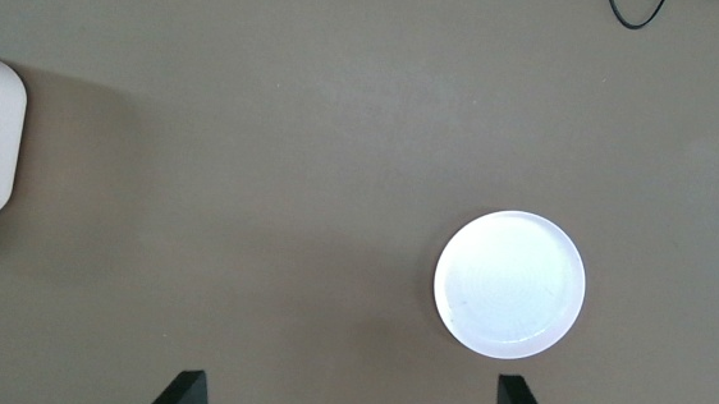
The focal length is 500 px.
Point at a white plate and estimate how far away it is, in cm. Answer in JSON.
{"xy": [509, 275], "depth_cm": 61.8}
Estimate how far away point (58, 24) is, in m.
0.610
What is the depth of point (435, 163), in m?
0.616
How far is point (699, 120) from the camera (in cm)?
60.8
